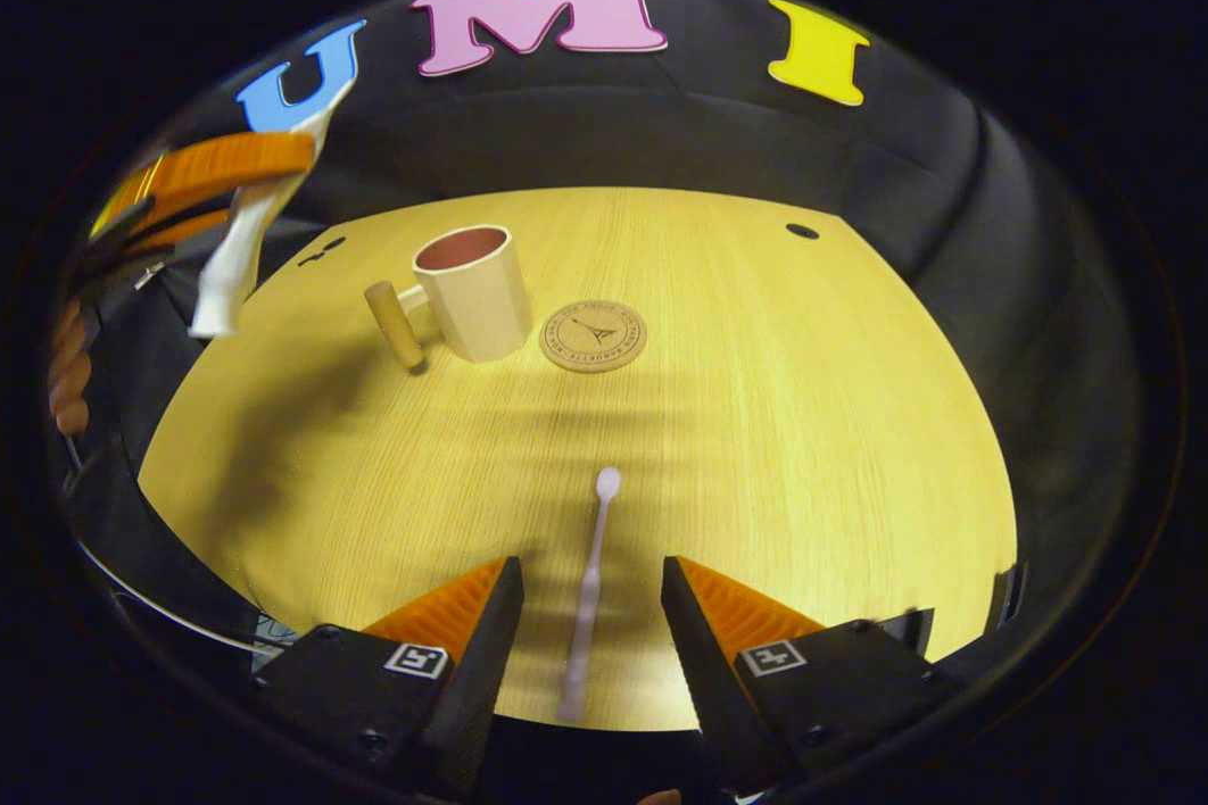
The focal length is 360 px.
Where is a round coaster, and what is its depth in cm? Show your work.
Pixel: (593, 334)
Opposite edges: (540, 336), (646, 336)
Size in pixels = 646 − 540 = 106 px
Actual size ≈ 9.1 cm
Distance = focal length × actual size / size in pixels = 360 × 9.1 / 106 = 30.9 cm
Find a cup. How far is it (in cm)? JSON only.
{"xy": [466, 266], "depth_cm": 22.0}
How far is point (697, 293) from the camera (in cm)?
33.1
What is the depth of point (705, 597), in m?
0.102
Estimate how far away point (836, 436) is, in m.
0.215
